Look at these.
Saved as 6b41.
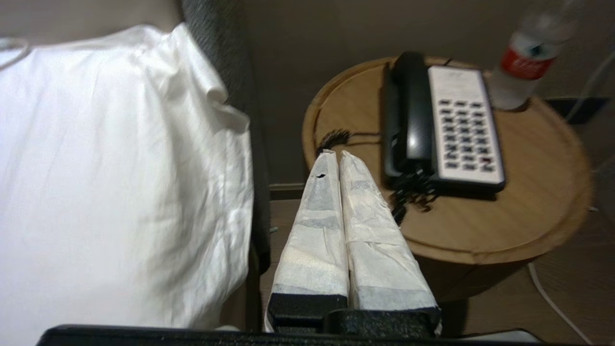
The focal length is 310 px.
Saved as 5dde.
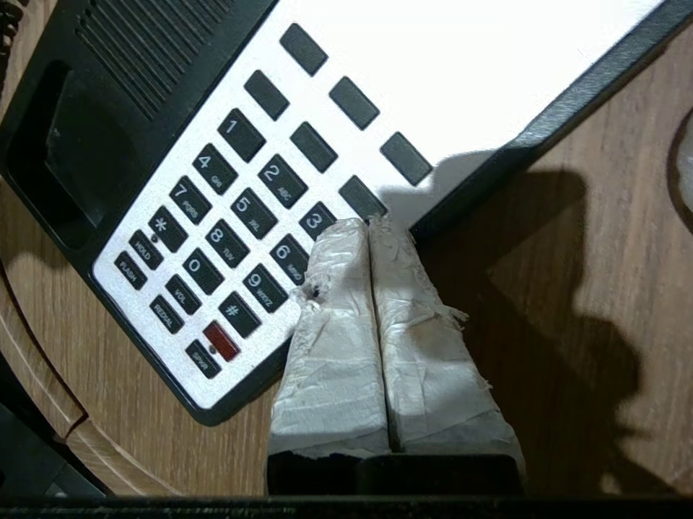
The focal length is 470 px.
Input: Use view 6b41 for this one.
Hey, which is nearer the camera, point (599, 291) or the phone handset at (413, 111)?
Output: phone handset at (413, 111)
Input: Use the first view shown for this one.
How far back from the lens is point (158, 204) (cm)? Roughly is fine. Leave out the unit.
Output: 31
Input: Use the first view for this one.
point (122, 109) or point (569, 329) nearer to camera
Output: point (122, 109)
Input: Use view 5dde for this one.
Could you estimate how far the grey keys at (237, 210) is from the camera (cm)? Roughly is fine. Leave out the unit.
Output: 15
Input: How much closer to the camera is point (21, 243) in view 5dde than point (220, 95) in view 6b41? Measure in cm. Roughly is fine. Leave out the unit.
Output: 13
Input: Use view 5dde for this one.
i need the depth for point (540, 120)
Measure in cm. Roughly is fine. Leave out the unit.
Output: 12
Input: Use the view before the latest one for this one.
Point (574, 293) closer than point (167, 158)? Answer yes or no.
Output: no
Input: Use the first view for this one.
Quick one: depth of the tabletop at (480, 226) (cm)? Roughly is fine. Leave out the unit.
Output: 38
